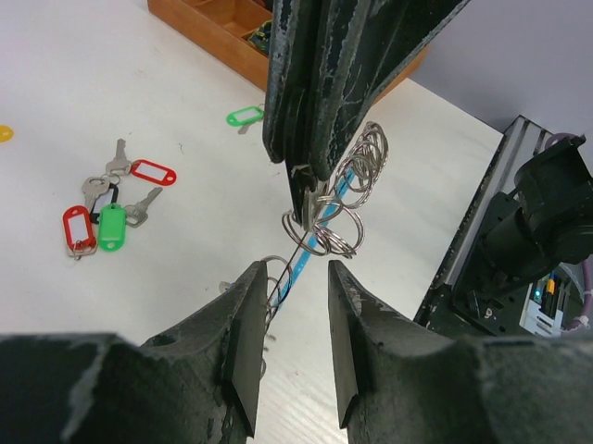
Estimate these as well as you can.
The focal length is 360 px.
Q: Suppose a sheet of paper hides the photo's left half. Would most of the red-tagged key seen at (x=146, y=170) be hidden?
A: Yes
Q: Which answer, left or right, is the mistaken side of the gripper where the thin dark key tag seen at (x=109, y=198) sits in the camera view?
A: Right
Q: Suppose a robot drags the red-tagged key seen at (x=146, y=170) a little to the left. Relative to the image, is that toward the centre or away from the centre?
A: Away from the centre
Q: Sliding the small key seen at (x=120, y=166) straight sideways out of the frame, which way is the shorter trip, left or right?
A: Left
